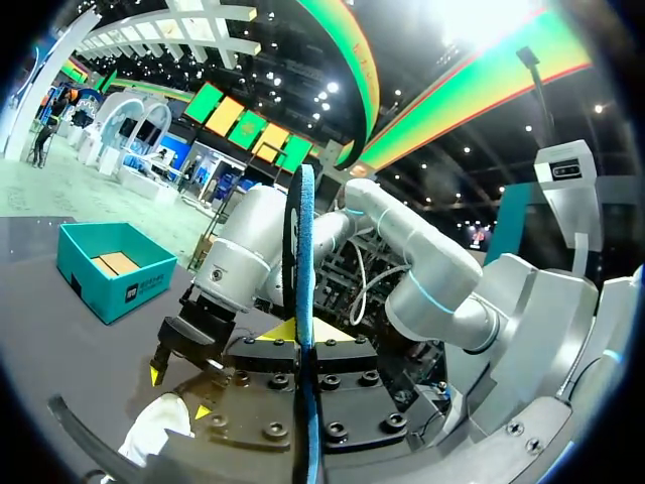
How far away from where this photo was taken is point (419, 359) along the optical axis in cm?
294.0

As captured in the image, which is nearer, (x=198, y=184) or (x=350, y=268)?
(x=350, y=268)

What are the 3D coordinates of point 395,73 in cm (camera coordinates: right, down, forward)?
(173.1, -363.2, 329.6)

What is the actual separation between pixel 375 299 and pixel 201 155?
6.47m

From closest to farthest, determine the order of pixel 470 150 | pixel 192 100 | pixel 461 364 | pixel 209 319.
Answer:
pixel 209 319 < pixel 461 364 < pixel 470 150 < pixel 192 100

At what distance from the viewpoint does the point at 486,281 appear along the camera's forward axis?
1.369 ft

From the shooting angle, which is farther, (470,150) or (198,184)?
(198,184)

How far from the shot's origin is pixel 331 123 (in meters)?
5.72

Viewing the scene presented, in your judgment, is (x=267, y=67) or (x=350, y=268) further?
(x=267, y=67)

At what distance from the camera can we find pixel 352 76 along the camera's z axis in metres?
3.56

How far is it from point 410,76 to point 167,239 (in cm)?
566.3

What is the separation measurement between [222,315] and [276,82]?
6574 millimetres

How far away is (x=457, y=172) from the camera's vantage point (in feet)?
15.83

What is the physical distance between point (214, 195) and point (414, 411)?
6920 mm

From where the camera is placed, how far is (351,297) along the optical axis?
2.47 m

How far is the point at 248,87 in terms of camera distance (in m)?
5.17

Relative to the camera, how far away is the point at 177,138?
521.8cm

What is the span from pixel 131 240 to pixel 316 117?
6.45m

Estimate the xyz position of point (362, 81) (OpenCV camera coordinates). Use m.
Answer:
(0.946, -3.228, 3.339)

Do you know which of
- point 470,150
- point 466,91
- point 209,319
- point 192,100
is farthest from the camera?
point 192,100

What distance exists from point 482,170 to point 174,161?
29.260ft

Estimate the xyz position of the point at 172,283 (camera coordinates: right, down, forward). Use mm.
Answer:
(-581, 173, 719)

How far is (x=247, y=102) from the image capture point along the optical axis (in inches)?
229.45
